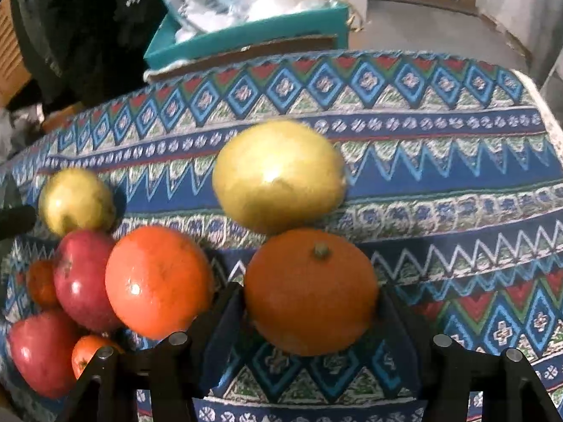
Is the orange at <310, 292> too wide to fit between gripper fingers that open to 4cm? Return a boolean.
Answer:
True
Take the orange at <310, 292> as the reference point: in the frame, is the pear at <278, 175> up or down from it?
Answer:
up
